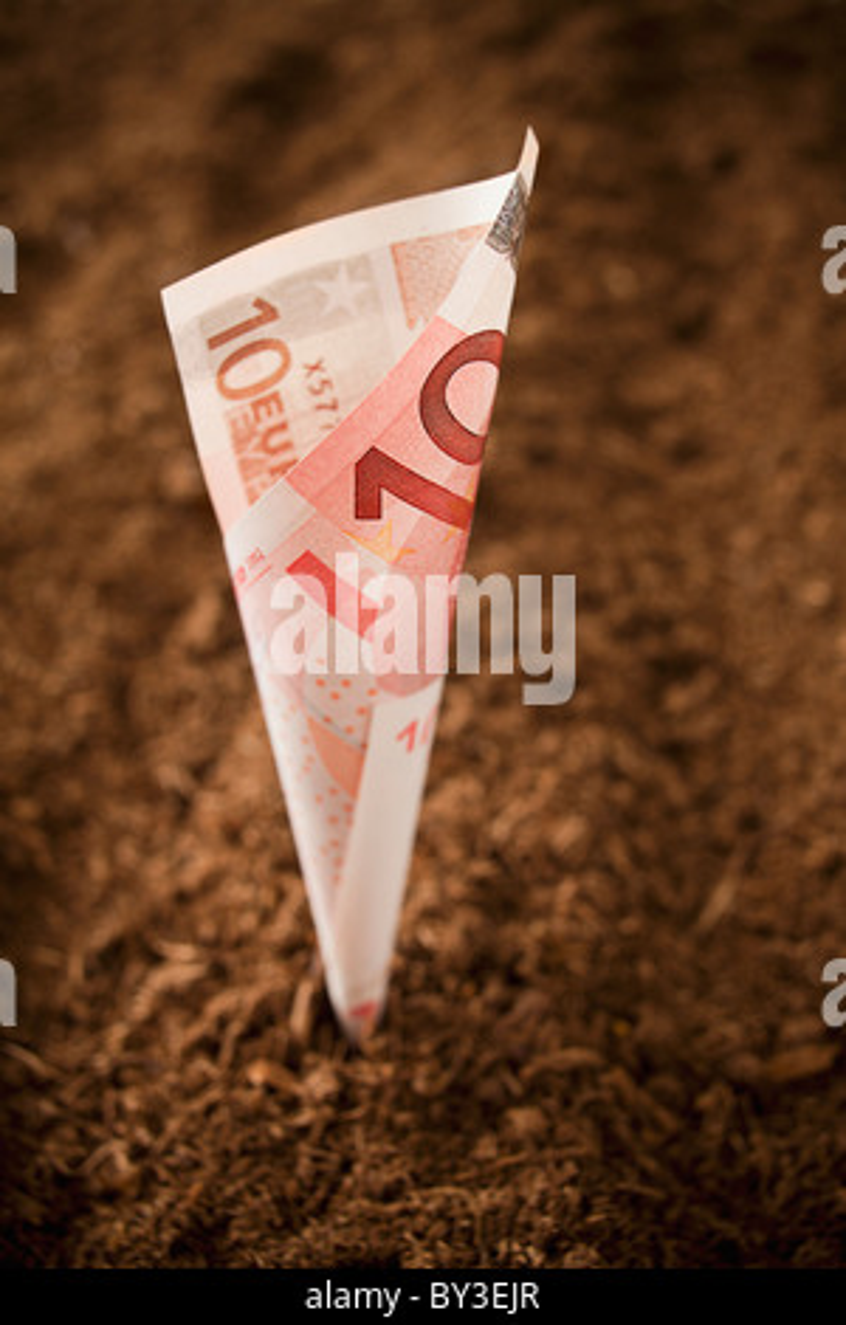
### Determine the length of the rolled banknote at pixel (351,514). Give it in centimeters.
I'd guess 11.3 centimeters.

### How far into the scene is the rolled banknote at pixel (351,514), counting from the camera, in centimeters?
It's 21.4 centimeters away.

